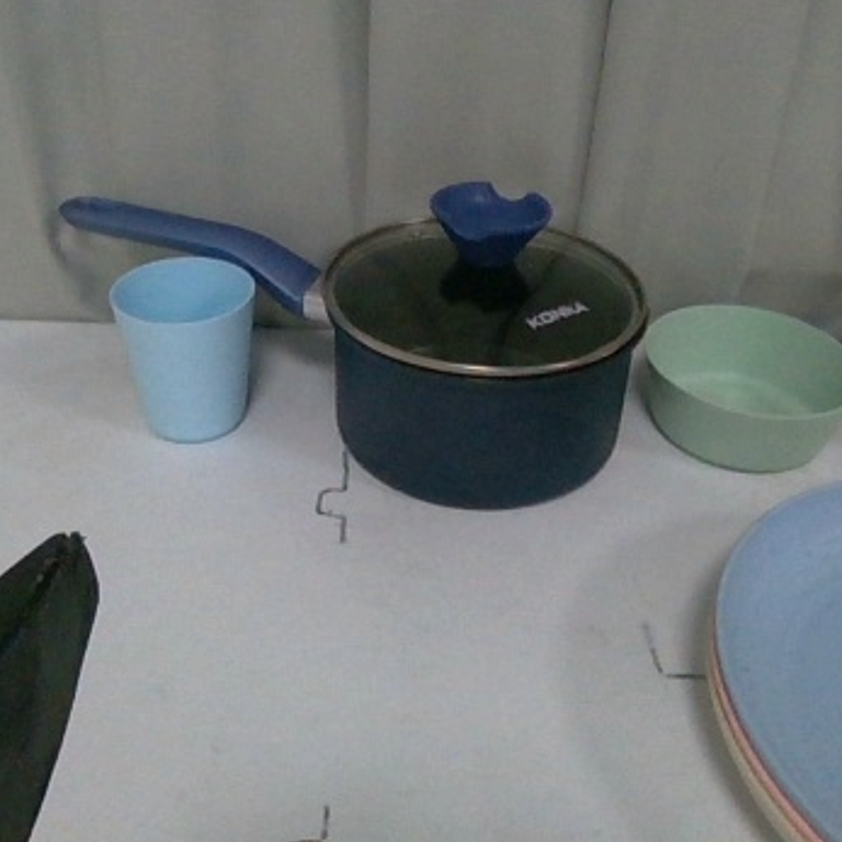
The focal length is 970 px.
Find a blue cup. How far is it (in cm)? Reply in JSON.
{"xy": [205, 294], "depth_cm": 56.0}
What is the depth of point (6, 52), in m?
0.53
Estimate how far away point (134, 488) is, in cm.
51.4
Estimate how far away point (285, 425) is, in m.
0.56
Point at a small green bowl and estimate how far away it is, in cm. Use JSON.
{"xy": [751, 387], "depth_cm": 59.5}
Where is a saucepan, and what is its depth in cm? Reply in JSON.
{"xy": [437, 411], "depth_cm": 46.7}
